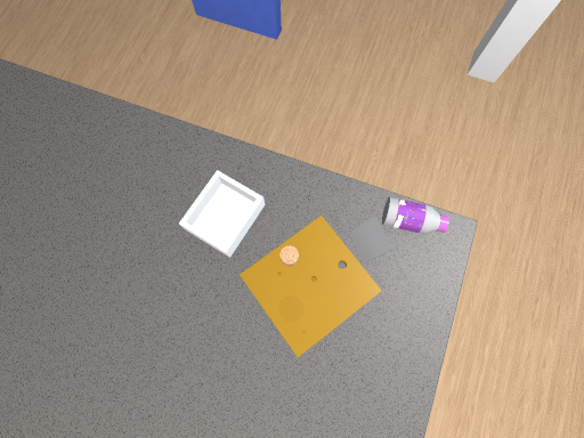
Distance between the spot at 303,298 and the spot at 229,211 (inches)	7.9
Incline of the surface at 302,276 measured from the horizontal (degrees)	0
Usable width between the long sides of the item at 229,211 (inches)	3.1
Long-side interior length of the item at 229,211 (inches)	3.8
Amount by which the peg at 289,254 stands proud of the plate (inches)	0.9
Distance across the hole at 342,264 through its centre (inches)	0.6
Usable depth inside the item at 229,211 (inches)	1.3
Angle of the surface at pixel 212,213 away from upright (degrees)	90
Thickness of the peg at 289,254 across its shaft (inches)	1.2
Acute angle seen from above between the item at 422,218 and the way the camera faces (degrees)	76
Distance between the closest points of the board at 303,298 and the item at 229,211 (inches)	1.5
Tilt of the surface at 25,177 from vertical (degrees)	90
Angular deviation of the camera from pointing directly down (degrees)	16
